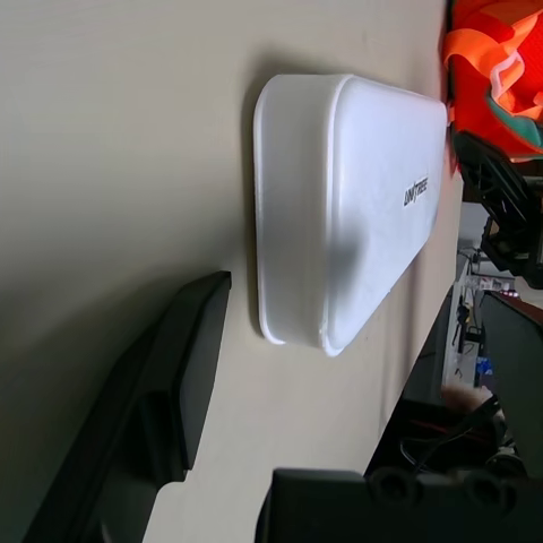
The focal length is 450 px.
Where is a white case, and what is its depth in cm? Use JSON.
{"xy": [350, 146], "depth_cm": 12.6}
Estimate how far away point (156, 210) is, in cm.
10.5
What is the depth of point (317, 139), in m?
0.12
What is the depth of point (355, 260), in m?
0.15
